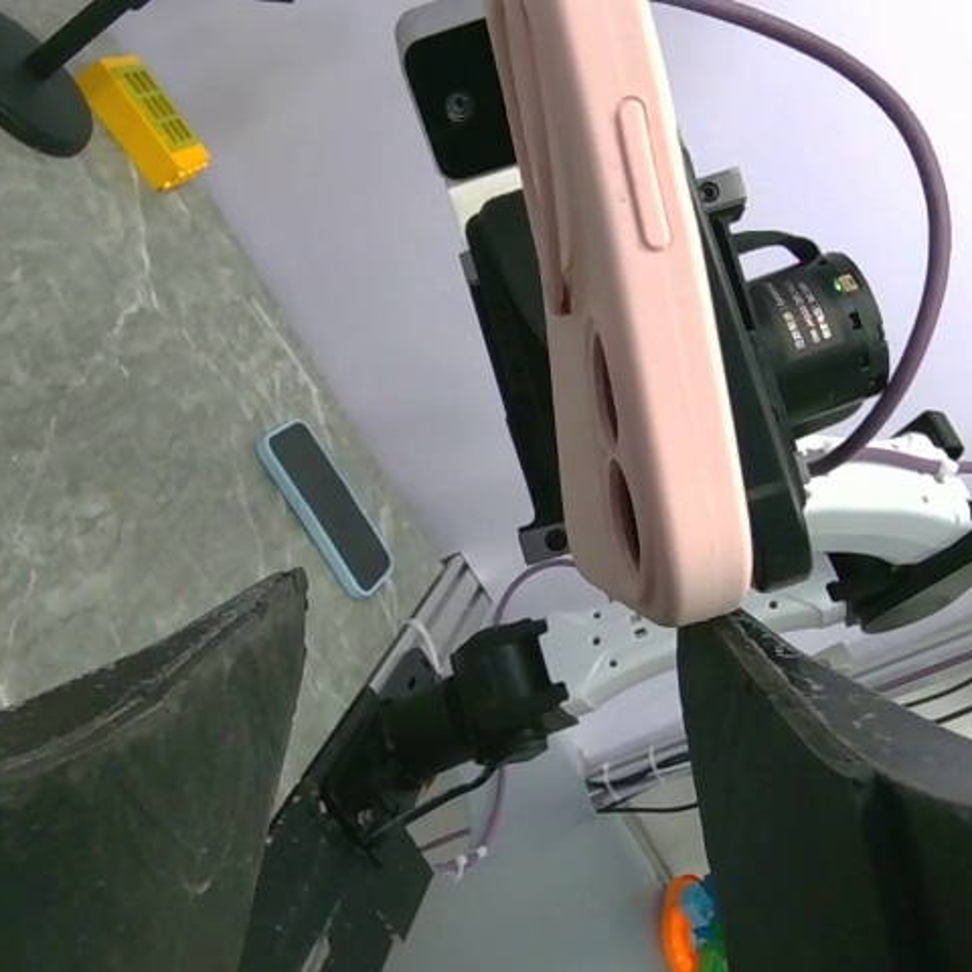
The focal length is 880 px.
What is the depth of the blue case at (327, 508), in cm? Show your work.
True size ≈ 15.8 cm
Endpoints: (275, 427), (380, 591)
Size in the image = √((380 − 275)² + (591 − 427)²) = 195 px
Distance = focal length × true size / size in the image = 880 × 15.8 / 195 = 71.3 cm
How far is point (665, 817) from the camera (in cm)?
101.1
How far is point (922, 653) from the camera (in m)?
0.826
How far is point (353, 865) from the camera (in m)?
0.554
